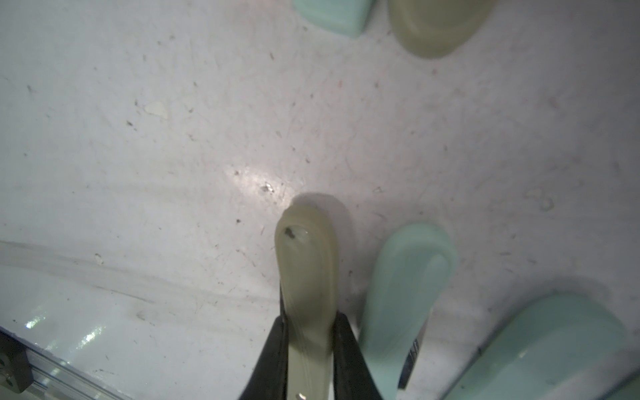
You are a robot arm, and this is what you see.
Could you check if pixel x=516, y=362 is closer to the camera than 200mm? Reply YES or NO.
YES.
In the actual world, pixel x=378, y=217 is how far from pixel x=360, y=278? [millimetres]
roughly 26mm
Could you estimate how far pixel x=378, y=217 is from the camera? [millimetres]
It's 77mm away.
